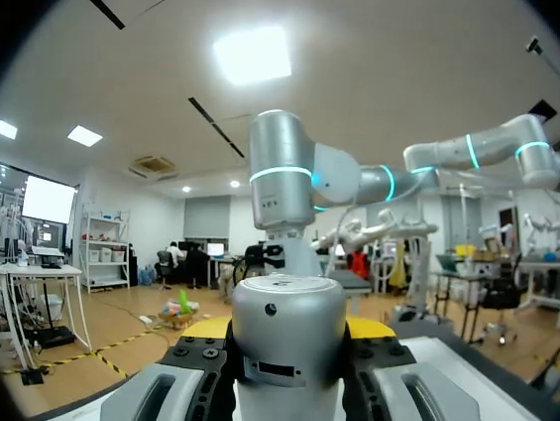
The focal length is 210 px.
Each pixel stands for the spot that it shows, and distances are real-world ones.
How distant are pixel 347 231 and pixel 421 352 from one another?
1.214 metres

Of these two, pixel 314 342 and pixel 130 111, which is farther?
pixel 130 111

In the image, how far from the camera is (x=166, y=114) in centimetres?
225.5

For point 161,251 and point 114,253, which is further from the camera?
point 161,251

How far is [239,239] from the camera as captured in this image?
16.279 feet

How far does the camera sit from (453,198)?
384.7cm

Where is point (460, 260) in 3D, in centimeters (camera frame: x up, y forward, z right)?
(-98.3, 315.2, 383.2)

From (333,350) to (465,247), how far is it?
5.021 metres

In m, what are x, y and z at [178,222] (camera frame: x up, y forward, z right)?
(-0.300, 5.373, -2.818)

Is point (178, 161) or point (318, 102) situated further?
point (178, 161)

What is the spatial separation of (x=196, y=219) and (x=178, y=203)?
873 millimetres

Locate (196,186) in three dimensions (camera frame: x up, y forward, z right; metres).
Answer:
(0.616, 4.846, -2.035)

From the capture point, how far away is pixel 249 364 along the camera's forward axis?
68 millimetres

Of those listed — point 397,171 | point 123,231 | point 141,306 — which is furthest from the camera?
point 123,231

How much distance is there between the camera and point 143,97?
183.8 cm

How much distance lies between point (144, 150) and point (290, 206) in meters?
3.811

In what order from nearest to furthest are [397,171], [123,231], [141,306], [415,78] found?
[397,171] → [415,78] → [141,306] → [123,231]

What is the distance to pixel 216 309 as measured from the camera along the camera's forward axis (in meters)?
2.978

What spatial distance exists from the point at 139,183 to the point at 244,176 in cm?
272.8

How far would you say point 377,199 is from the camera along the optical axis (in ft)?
1.542

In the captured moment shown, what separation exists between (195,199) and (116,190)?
217.9 centimetres

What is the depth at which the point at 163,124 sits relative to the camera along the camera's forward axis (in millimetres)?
2454

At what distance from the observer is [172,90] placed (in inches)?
73.08
